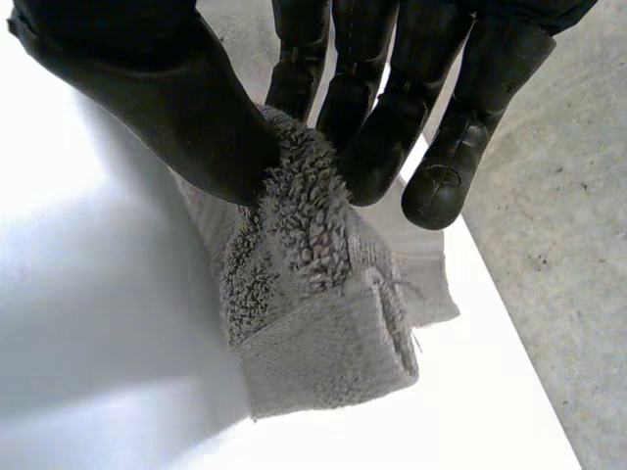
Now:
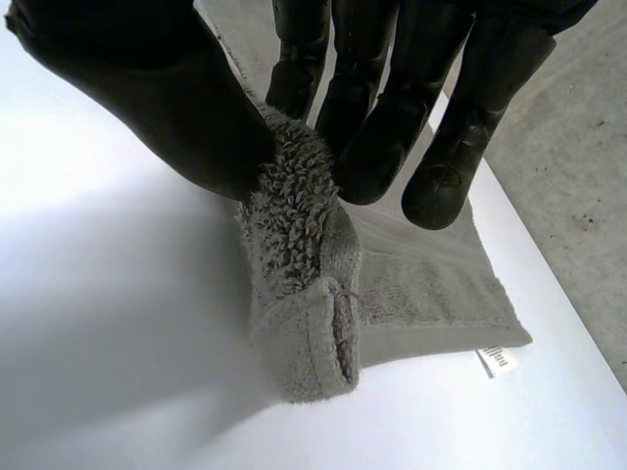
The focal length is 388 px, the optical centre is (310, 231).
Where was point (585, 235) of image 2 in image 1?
[538, 275]
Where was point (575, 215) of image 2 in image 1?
[531, 255]
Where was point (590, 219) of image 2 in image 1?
[544, 260]
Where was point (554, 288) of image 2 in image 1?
[507, 325]
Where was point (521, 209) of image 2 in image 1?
[481, 244]
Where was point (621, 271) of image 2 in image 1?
[569, 313]
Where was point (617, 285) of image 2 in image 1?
[564, 326]
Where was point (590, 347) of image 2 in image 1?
[535, 385]
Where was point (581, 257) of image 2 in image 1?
[533, 296]
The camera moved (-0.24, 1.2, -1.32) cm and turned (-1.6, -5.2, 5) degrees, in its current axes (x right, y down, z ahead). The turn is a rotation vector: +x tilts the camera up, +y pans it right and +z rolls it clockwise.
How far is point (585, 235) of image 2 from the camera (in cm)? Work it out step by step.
Match in image 1: (538, 275)
Lens distortion: small
With the camera's turn undone = (538, 275) rotated by (1.6, 5.2, -5) degrees = (590, 244)
Parallax in y = 244 - 235 = 9 px, too small to triangulate
Depth ≈ 54.4 cm
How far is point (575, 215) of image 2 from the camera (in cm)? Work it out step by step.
Match in image 1: (531, 255)
Lens distortion: small
With the camera's turn undone = (531, 255) rotated by (1.6, 5.2, -5) degrees = (581, 223)
Parallax in y = 223 - 215 = 8 px, too small to triangulate
Depth ≈ 55.3 cm
